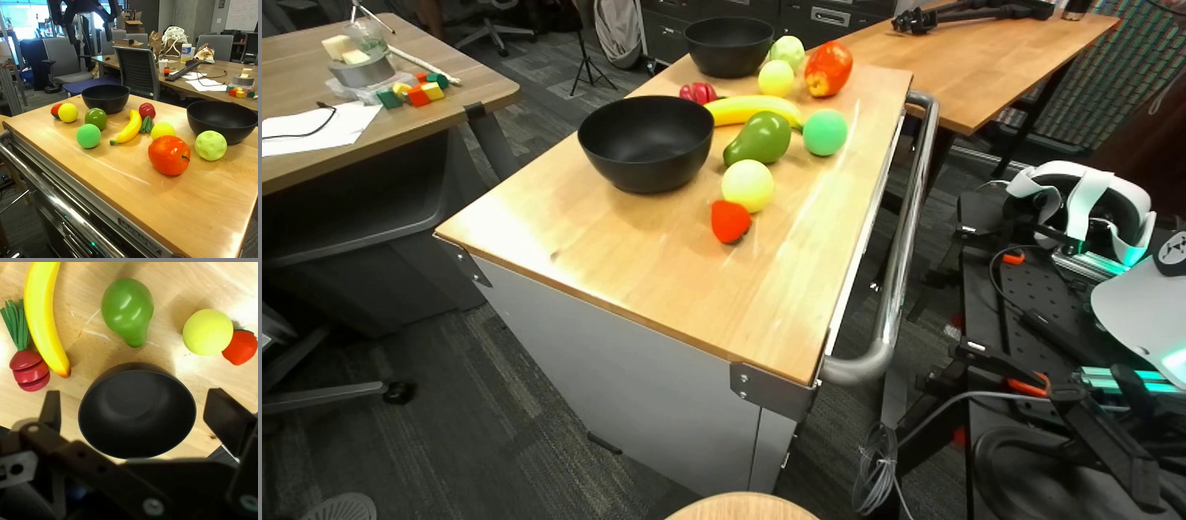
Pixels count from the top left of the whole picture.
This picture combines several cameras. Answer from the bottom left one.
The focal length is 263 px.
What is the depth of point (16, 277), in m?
0.35
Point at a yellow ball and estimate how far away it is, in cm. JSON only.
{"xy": [207, 332], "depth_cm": 32.2}
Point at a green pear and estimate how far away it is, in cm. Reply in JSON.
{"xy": [128, 308], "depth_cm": 28.9}
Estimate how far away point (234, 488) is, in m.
0.07
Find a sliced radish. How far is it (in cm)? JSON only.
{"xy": [30, 372], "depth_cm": 36.4}
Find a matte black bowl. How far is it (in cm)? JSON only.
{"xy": [137, 416], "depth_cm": 44.3}
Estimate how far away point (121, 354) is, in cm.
39.4
